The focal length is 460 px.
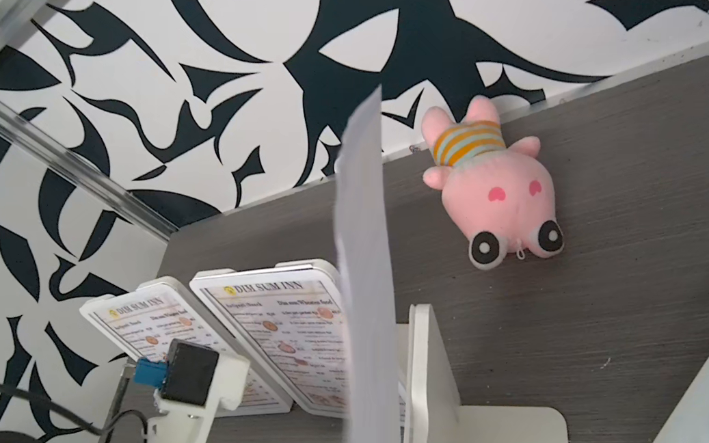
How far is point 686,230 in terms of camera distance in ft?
1.33

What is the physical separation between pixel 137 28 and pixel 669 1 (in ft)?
2.10

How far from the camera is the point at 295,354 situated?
44.0cm

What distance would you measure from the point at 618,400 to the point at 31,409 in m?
0.84

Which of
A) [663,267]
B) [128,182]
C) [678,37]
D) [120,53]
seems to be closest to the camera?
[663,267]

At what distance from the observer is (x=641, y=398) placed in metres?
0.35

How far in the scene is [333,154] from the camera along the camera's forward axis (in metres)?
0.76

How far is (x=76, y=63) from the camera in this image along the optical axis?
2.325 ft

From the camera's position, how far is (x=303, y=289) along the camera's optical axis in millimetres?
361

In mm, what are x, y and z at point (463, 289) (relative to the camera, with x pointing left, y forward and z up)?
(-122, 504, -73)

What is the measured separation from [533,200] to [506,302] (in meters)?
0.10

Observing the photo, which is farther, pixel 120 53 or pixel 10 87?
pixel 10 87

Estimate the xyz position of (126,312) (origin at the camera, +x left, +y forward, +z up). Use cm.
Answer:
(24.6, 50.3, -9.4)

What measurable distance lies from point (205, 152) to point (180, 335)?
1.273 ft

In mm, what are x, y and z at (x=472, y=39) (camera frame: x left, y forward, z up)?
(-143, 572, 201)

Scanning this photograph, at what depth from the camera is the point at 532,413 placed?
39.1 centimetres

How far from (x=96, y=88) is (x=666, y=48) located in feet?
2.56

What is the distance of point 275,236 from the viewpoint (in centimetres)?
76.7

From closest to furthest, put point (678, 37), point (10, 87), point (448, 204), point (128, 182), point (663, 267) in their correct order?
point (663, 267) < point (448, 204) < point (678, 37) < point (10, 87) < point (128, 182)

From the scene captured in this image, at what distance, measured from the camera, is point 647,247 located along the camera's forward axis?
0.41m

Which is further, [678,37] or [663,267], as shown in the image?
[678,37]

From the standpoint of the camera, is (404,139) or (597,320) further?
(404,139)

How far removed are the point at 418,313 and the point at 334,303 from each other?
0.10 m
